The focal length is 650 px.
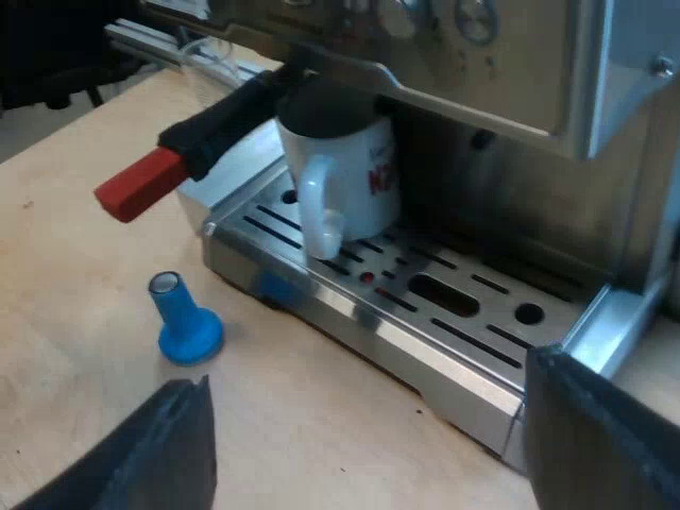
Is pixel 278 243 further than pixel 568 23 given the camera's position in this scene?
Yes

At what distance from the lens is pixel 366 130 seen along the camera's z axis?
1.412 feet

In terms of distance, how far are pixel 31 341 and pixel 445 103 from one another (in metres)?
0.42

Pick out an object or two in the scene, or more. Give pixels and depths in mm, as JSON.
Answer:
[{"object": "wooden table", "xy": [86, 320], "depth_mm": 550}, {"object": "blue tamper", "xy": [186, 324], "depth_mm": 489}, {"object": "mug", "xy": [340, 171], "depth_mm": 442}, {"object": "tray", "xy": [425, 340], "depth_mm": 418}]

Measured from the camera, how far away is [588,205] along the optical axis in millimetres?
412

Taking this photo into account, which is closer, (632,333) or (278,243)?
(632,333)

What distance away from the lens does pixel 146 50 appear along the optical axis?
0.86 meters

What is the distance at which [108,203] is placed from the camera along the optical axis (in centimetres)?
33.6

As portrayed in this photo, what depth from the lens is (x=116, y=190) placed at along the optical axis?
342 millimetres

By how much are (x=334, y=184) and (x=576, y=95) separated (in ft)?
0.76

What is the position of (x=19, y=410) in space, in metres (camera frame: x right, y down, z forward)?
(-0.249, 0.109, 0.493)

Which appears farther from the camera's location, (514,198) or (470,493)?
(514,198)

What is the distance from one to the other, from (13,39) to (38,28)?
54mm

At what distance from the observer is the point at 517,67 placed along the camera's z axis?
25.1 centimetres

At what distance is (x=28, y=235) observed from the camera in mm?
643

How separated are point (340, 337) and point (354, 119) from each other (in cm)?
15.3

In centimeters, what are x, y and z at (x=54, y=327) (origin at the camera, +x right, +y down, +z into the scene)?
(-24.7, 5.1, 54.9)

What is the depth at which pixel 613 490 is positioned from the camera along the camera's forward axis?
84 millimetres
